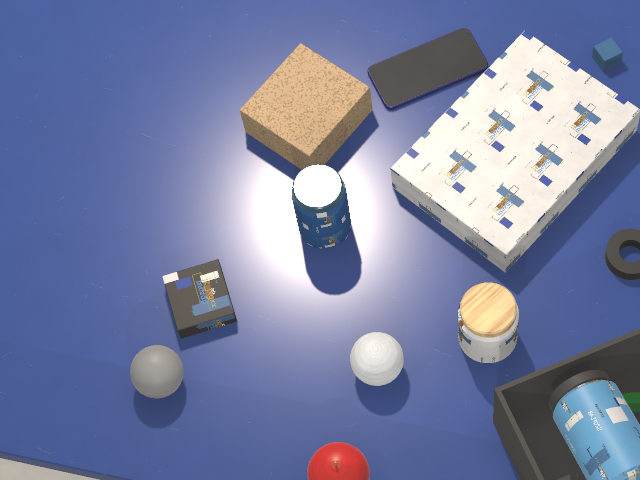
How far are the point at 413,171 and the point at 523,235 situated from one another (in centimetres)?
16.8

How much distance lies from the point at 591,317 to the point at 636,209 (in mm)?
165

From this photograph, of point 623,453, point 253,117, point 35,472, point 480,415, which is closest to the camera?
point 623,453

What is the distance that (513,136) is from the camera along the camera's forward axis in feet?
6.603

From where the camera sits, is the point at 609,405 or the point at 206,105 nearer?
the point at 609,405

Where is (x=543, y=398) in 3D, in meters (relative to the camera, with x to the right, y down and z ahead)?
(0.273, 0.193, 1.883)

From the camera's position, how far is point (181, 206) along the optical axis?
2.074 m

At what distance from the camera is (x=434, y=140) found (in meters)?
2.020

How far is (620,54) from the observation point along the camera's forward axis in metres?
2.086

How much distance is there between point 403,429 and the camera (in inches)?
75.24

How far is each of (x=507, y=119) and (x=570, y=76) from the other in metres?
0.106

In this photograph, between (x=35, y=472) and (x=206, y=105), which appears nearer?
(x=206, y=105)

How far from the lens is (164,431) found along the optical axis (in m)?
1.937

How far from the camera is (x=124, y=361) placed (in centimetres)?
198.3

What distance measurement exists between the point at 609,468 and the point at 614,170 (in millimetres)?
470

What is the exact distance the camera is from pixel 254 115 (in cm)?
205.5

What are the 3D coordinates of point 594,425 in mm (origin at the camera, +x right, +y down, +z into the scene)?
(313, 212, 1760)
